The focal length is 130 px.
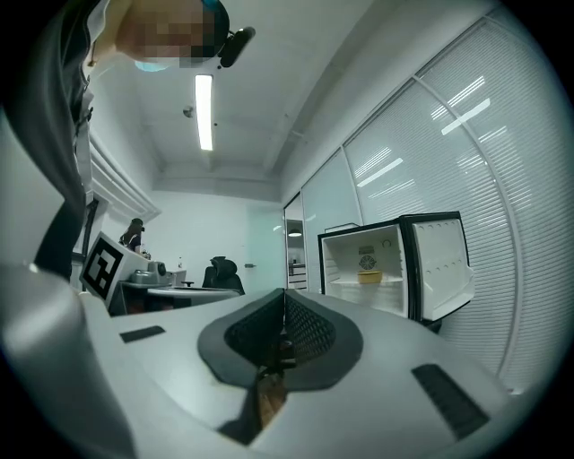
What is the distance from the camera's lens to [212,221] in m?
2.53

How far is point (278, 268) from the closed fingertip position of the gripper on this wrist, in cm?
278.3

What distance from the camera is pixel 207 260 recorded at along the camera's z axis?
2.29 meters

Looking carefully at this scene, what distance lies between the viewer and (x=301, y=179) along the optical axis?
237.9 centimetres

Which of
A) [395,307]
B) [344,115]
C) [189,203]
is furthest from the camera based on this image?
[189,203]

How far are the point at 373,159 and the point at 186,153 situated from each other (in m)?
3.43

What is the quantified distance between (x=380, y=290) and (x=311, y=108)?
8.954 feet

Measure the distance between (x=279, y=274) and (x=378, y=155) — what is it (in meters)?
2.58

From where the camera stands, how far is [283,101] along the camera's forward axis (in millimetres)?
1779

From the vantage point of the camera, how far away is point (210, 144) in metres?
1.77

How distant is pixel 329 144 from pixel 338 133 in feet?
0.68

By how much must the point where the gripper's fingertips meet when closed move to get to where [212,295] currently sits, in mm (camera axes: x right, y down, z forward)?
(-66, 14, 6)

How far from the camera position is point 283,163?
3164 millimetres

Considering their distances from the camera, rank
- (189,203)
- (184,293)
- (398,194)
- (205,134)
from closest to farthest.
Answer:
(184,293) → (398,194) → (205,134) → (189,203)

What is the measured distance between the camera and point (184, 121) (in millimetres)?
1693

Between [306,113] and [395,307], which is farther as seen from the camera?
[306,113]

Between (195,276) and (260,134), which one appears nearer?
(195,276)

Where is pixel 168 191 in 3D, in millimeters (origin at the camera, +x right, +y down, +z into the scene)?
(-2575, -750, 2315)

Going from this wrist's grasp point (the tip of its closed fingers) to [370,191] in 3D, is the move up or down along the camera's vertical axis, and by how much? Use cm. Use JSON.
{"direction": "up", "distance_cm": 37.4}

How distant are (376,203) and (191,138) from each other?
3.25 metres

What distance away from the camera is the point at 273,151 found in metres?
2.64

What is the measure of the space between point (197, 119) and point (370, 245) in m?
2.35

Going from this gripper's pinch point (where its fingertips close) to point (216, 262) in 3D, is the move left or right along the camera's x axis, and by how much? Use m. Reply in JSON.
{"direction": "left", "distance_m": 0.524}

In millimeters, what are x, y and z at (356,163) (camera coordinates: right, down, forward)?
(733, -667, 1278)

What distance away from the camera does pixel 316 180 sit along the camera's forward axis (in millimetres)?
1986

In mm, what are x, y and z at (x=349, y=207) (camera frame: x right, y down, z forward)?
(654, -198, 1356)

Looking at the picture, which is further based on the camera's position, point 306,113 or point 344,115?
point 306,113
